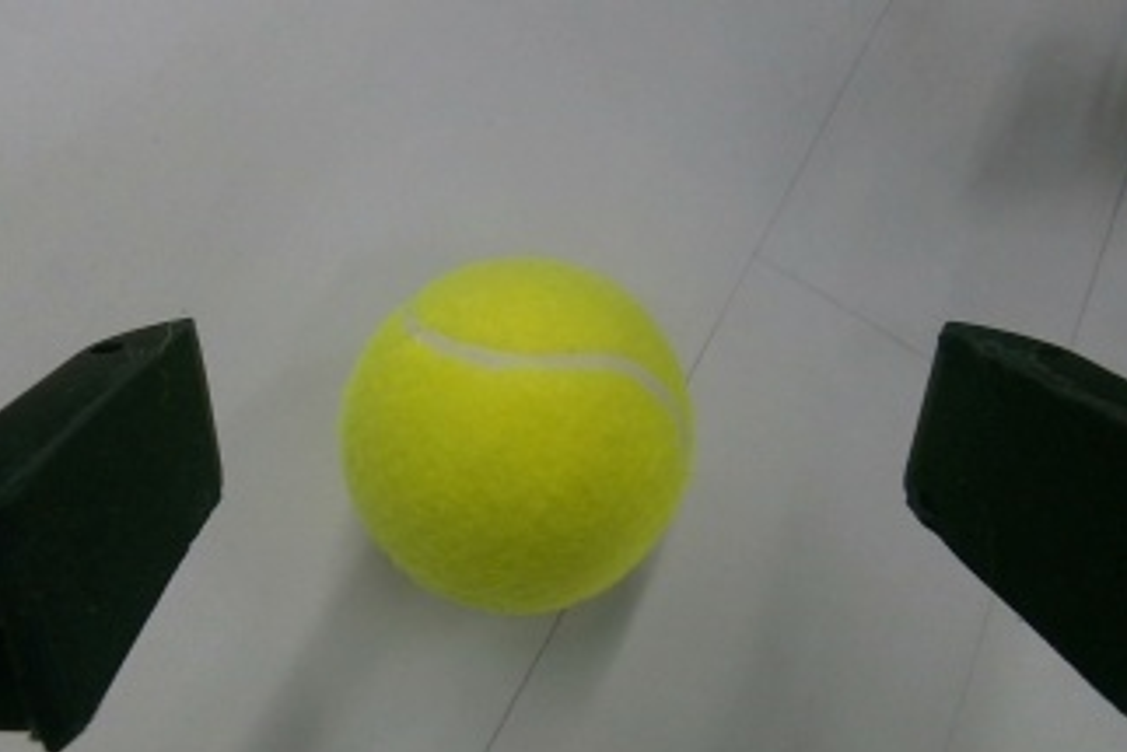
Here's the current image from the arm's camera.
[request] For a 1 in opening, is the tennis ball narrow enough? Reply YES or NO.
[reply] NO
